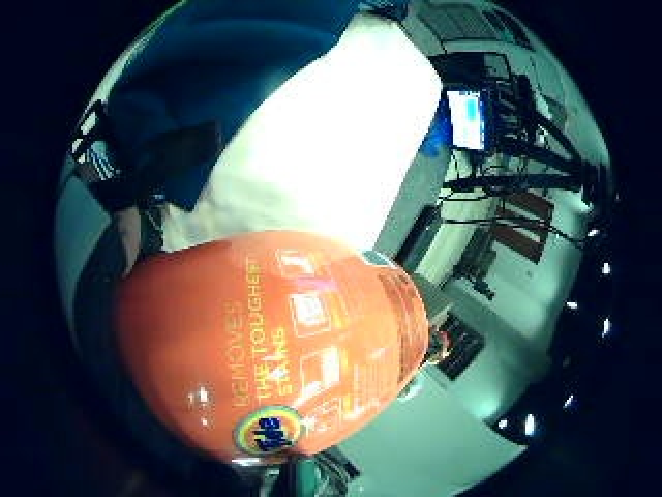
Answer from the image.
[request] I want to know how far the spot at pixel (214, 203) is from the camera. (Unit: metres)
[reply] 0.119
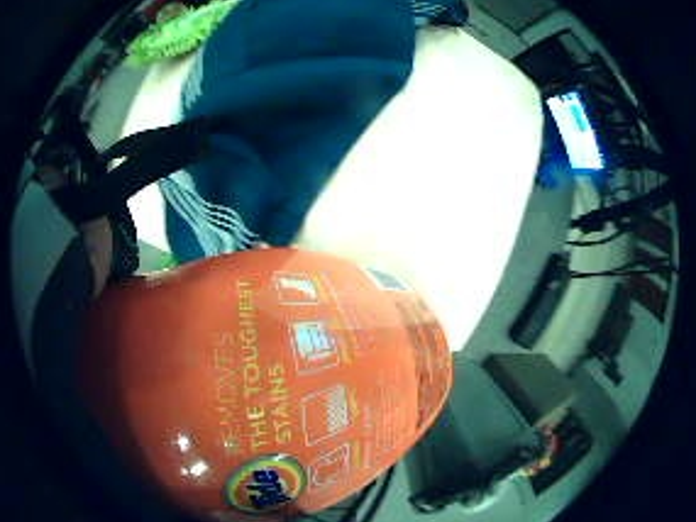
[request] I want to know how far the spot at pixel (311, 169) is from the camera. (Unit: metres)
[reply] 0.150
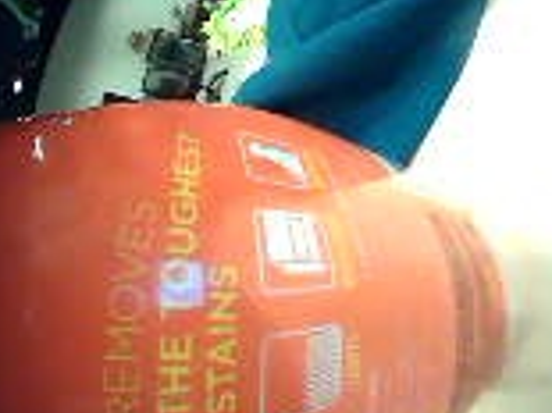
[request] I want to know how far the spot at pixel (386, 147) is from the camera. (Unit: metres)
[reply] 0.144
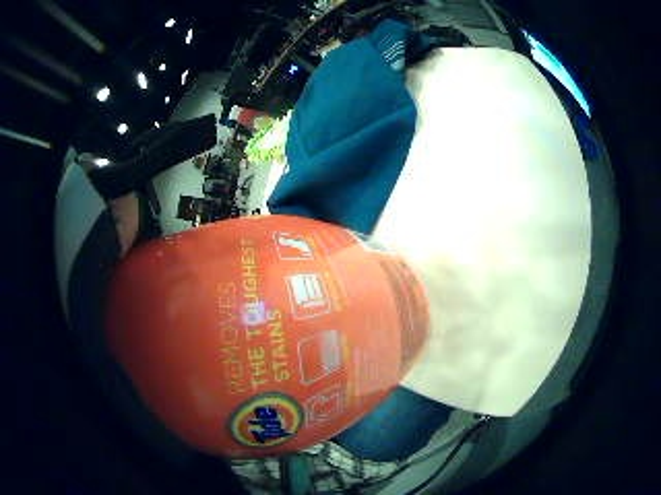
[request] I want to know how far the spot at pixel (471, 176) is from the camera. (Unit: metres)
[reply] 0.098
